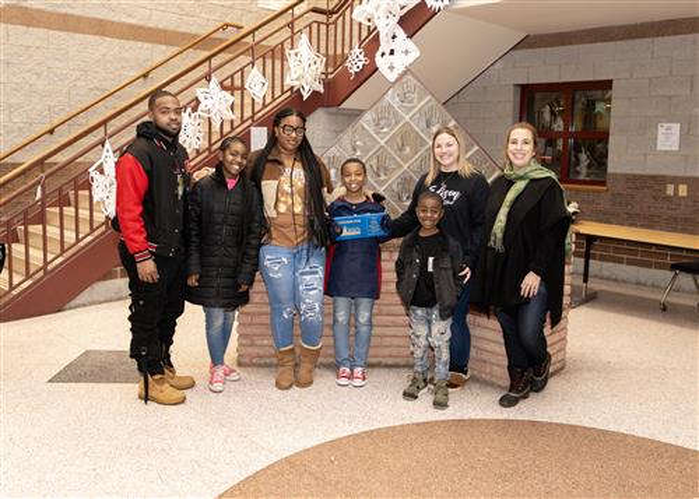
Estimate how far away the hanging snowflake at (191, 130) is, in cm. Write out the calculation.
Endpoints: (191, 108), (189, 153)
Physical size ≈ 40.7 cm
Apparent size = √((191 - 189)² + (153 - 108)²) = 45 px
Focal length ≈ 650 px
Distance from the camera = focal length × physical size / apparent size = 650 × 40.7 / 45 = 587.9 cm
